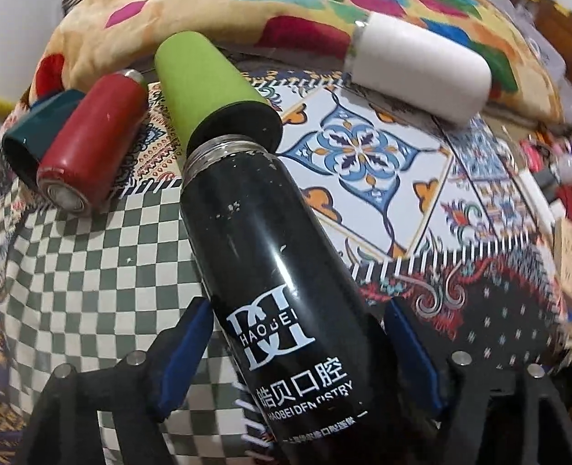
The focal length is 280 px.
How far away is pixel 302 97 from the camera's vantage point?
248 millimetres

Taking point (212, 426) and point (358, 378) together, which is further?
point (212, 426)

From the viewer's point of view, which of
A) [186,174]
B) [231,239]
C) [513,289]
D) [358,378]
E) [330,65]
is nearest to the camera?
[358,378]

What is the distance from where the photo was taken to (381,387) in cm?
8.5

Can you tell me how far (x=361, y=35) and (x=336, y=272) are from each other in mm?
216

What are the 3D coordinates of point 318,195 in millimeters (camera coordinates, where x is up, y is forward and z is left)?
(26, 194, -23)

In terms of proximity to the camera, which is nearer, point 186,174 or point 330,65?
point 186,174

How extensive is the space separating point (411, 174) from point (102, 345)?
25.7cm

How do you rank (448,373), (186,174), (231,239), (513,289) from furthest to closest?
(513,289)
(186,174)
(231,239)
(448,373)

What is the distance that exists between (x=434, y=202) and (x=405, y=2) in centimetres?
73.3

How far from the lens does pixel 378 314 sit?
155mm

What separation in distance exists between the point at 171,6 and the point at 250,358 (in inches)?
21.35

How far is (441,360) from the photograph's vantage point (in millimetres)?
69

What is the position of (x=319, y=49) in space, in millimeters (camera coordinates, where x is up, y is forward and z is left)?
(328, 425, -57)

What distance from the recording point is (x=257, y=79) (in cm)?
26.1

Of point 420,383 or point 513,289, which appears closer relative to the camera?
point 420,383

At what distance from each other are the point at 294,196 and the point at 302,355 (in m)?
0.068

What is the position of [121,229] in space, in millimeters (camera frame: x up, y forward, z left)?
(2, 174, 117)

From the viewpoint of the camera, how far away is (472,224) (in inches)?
7.54

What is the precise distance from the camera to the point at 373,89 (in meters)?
0.244

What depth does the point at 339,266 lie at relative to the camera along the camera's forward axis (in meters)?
0.113

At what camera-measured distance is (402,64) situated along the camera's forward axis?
0.664ft
